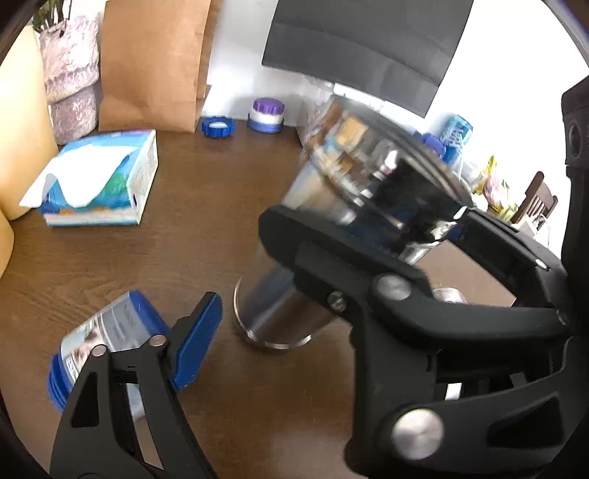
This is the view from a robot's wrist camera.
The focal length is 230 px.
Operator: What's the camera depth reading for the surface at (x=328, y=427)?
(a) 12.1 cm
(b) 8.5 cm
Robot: a
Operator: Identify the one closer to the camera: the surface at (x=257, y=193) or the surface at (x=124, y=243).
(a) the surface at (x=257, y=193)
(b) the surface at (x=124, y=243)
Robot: b
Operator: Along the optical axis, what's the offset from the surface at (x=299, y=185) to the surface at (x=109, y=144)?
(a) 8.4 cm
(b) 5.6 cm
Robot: a
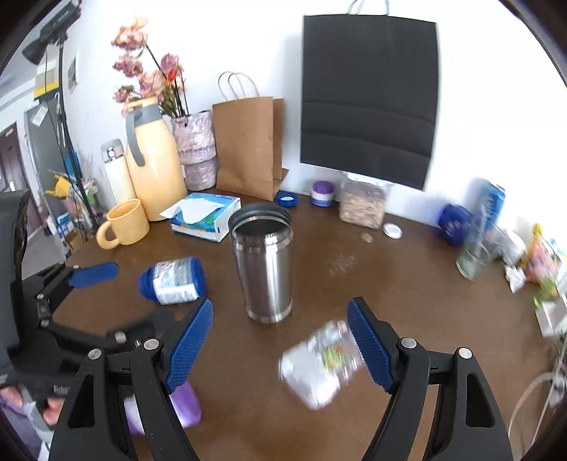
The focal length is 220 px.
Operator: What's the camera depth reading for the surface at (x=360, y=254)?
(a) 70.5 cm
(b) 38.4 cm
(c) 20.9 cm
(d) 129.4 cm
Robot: b
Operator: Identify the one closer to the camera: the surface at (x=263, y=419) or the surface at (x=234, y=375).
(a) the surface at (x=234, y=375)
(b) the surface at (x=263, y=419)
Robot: b
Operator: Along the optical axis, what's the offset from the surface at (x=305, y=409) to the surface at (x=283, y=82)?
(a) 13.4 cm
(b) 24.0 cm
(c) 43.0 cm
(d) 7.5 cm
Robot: b
